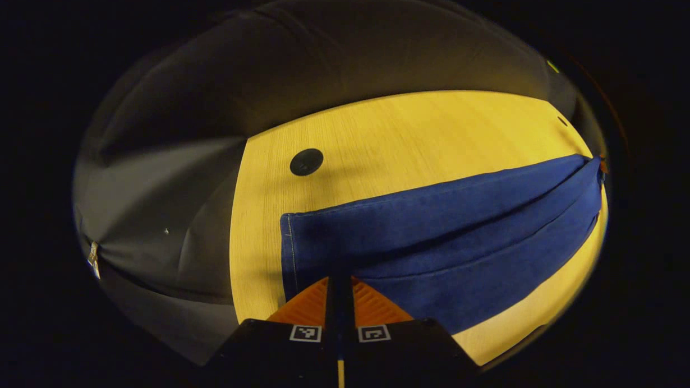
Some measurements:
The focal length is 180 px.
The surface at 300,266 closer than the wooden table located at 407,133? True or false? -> true
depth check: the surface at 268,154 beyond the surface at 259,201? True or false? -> true
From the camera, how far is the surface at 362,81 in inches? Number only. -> 10.6
